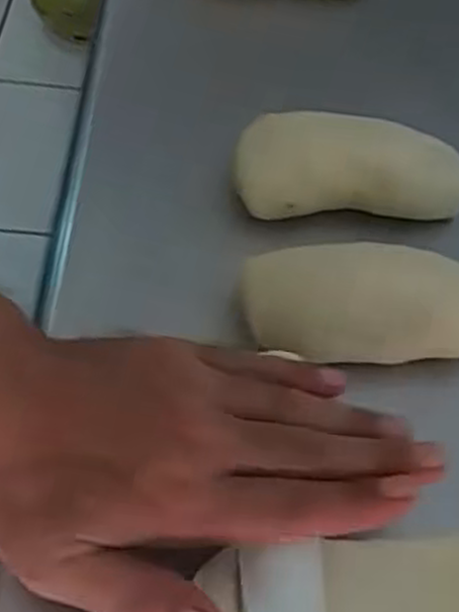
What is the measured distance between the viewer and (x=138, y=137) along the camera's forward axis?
803 mm

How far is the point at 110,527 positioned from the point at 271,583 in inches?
2.50

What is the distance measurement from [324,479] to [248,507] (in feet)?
0.104

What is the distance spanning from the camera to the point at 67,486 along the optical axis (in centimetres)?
28.6

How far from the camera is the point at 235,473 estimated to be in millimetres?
304

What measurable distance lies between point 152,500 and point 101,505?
0.018 m

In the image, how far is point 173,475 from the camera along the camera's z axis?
29.5 cm

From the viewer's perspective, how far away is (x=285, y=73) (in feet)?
2.168

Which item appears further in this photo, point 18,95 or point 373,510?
point 18,95

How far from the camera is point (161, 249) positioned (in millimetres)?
878

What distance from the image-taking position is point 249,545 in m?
0.302

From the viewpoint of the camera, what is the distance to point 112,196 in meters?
0.864

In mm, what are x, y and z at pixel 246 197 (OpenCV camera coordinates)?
(9, -59, 432)

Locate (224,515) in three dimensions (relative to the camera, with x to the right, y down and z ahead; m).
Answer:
(-0.001, 0.075, 0.297)

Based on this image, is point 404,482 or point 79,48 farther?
point 79,48

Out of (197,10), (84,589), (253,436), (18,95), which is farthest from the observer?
(18,95)

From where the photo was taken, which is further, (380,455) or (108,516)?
(380,455)

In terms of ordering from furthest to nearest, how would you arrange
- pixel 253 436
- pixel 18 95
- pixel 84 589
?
pixel 18 95 > pixel 253 436 > pixel 84 589

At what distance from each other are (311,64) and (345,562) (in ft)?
1.409

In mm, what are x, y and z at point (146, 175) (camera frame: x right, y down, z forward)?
(-86, -136, 828)

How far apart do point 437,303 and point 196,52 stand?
39.3cm

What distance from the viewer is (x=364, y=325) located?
375 millimetres

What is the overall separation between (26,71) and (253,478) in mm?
1820
